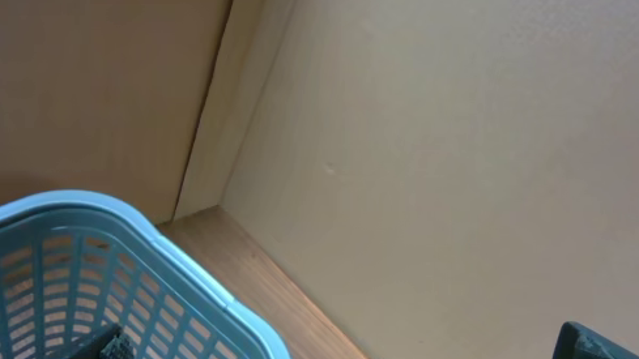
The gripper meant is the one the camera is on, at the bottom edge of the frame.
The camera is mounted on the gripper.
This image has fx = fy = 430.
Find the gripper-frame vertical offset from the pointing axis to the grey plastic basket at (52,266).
17.9 cm down
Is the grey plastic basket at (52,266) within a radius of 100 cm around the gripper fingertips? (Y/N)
Y
